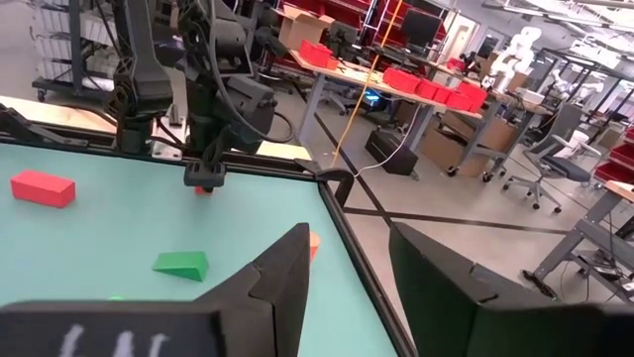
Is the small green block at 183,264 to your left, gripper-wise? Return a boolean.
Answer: True
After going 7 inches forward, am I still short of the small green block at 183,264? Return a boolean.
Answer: True
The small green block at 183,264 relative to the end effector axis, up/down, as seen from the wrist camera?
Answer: Down 7.0 inches.
